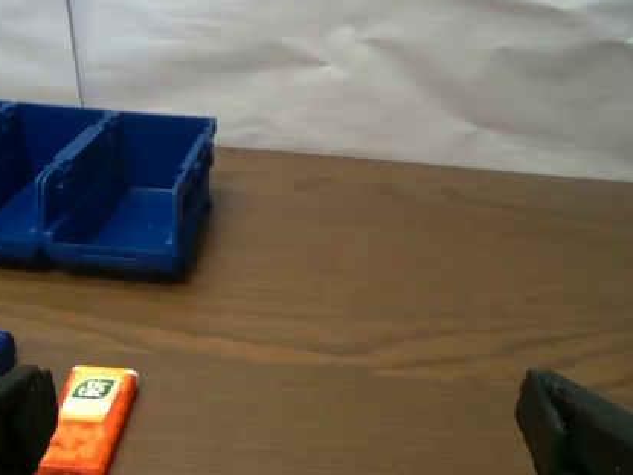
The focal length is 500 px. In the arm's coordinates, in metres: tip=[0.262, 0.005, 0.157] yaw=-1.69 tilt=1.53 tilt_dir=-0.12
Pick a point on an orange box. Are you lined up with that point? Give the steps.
Orange box: pixel (99, 388)
Going straight down, the gripper lands: below the picture
Gap right in the picture ≈ -0.098 m
Gap up in the picture ≈ 0.113 m
Picture right, in the arm's axes = (cos(yaw), sin(yaw)) = (cos(-1.69), sin(-1.69)) = (-0.119, -0.993)
Picture up, in the arm's axes = (-sin(yaw), cos(yaw)) = (0.993, -0.119)
Move = gap right × picture right + gap up × picture up = -0.098 × (-0.119, -0.993) + 0.113 × (0.993, -0.119) = (0.124, 0.084) m
New position = tip + move = (0.262, 0.005) + (0.124, 0.084) = (0.386, 0.089) m
Length of the move = √(0.124² + 0.084²) = 0.150 m
Lined up (within 0.02 m)? 0.150 ≥ 0.02, so no
